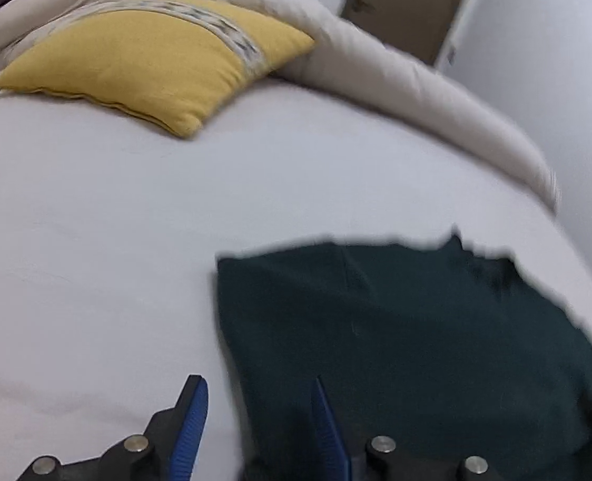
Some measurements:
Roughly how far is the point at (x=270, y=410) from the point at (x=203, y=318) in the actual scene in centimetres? About 6.4 cm, straight-line.
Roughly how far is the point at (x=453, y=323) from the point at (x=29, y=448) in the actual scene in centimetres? About 26.7 cm, straight-line.
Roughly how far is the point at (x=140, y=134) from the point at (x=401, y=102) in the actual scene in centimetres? About 51.7 cm, straight-line.
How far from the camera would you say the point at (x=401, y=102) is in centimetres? Roughly 60.6 cm.
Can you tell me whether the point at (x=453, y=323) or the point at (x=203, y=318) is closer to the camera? The point at (x=203, y=318), I think.
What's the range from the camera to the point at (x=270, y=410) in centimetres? It's 12.8 cm away.
